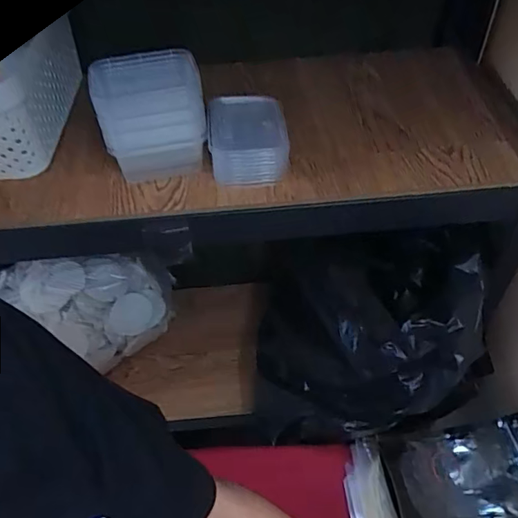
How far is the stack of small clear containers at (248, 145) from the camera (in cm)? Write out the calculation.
Opposite edges: (248, 95), (248, 185)
True span: about 10.1 cm
Span in the image = 185 - 95 = 90 px
Focal length: about 500 px
Depth = focal length * true span / span in the image = 500 * 10.1 / 90 = 56.1 cm
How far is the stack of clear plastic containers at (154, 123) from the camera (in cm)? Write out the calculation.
Opposite edges: (149, 51), (149, 180)
True span: about 14.0 cm
Span in the image = 180 - 51 = 129 px
Depth = focal length * true span / span in the image = 500 * 14.0 / 129 = 54.3 cm
